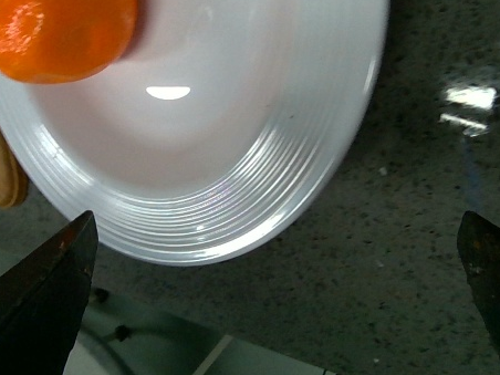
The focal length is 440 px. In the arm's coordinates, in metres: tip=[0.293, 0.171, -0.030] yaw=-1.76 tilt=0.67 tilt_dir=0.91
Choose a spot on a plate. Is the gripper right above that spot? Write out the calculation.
Plate: pixel (207, 137)
Going straight down, the gripper lands at: (336, 173)
Error right in the picture ~ -0.065 m
Error up in the picture ~ -0.004 m
Picture right, in the arm's axes = (cos(yaw), sin(yaw)) = (cos(-1.76), sin(-1.76)) = (-0.188, -0.982)
Picture up, in the arm's axes = (-sin(yaw), cos(yaw)) = (0.982, -0.188)
Move = error right * picture right + error up * picture up = -0.065 * (-0.188, -0.982) + (-0.004) * (0.982, -0.188) = (0.008, 0.065) m
Target = tip + move = (0.293, 0.171) + (0.008, 0.065) = (0.301, 0.236) m
Distance to move = sqrt(0.008**2 + 0.065**2) = 0.065 m
Lined up (within 0.02 m)? 0.065 >= 0.02, so no
